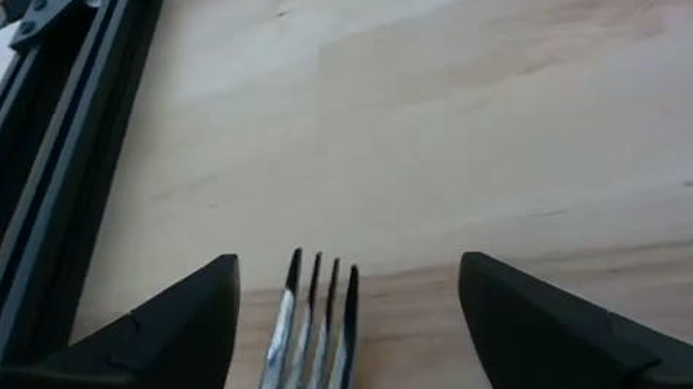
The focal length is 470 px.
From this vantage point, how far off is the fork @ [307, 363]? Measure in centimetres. Roughly 11 centimetres.
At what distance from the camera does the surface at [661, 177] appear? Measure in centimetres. It's roughly 10 centimetres from the lens.
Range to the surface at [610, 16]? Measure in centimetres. Roughly 13 centimetres from the viewpoint.
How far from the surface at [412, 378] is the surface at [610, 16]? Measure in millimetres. About 107 millimetres.
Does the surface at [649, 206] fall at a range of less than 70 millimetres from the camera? No
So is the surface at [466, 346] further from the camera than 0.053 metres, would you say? Yes
